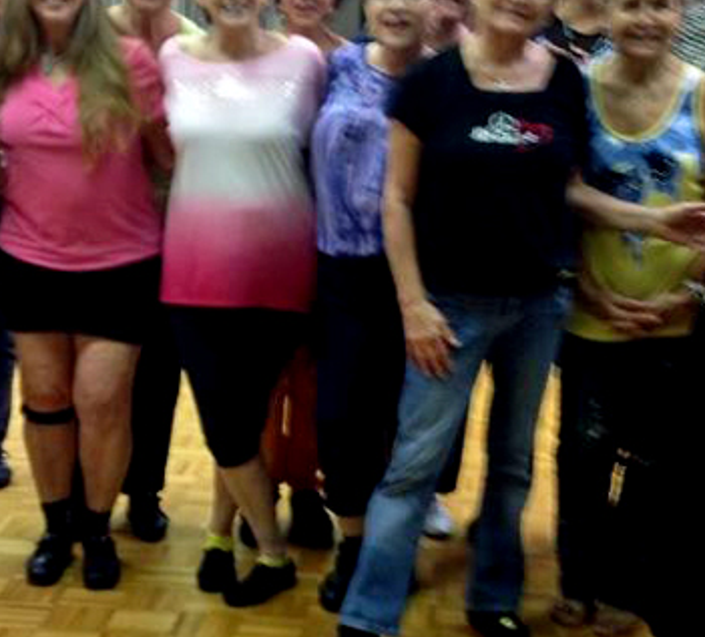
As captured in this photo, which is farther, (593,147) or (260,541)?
(260,541)

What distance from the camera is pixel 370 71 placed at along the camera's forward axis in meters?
2.42

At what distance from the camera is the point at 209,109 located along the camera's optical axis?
7.95 ft

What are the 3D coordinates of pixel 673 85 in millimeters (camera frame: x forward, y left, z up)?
(2334, -601, 436)

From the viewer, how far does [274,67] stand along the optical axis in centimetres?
246

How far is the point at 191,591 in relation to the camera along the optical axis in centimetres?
283

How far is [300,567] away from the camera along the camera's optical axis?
9.74ft

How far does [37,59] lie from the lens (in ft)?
8.45

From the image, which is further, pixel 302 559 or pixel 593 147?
pixel 302 559

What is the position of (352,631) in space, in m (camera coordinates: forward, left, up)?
(2.46, 0.00, -0.62)

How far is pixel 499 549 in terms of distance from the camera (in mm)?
2576

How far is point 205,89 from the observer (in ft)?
7.99

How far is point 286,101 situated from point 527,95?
488 millimetres

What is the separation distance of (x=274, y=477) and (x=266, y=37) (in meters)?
1.05

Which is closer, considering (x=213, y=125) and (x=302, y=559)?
(x=213, y=125)

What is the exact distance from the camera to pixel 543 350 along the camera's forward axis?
7.90 feet

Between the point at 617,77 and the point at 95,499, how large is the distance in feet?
4.77

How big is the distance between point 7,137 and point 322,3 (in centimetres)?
75

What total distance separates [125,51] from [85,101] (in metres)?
0.17

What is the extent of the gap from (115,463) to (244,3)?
1.05 meters

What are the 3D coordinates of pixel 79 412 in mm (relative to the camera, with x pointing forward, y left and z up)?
(2716, 592, -205)
